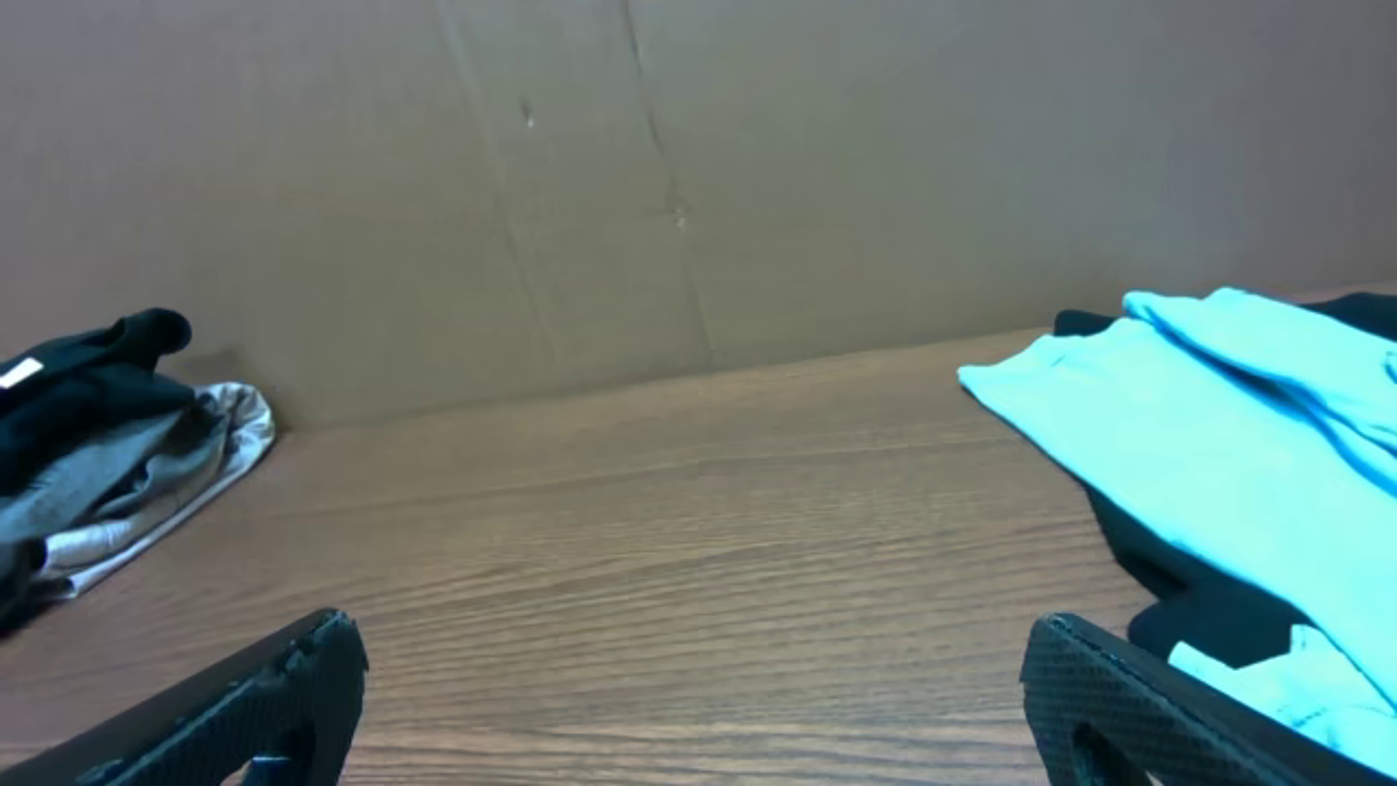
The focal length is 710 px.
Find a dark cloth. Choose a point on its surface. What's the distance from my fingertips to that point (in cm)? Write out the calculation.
Where the fingertips would meet: at (690, 650), depth ≈ 9.5 cm
Dark cloth: at (99, 389), depth ≈ 55.2 cm
Forward = object depth - fingertip depth = 55.2 - 9.5 = 45.7 cm
Right of the fingertips ≈ -46.6 cm
Down from the fingertips ≈ -3.5 cm
Total distance = sqrt(forward^2 + right^2 + down^2) = sqrt(45.7^2 + (-46.6)^2 + (-3.5)^2) = 65.4 cm
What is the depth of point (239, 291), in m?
0.68
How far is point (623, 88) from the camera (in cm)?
56.1
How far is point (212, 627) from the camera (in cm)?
45.5
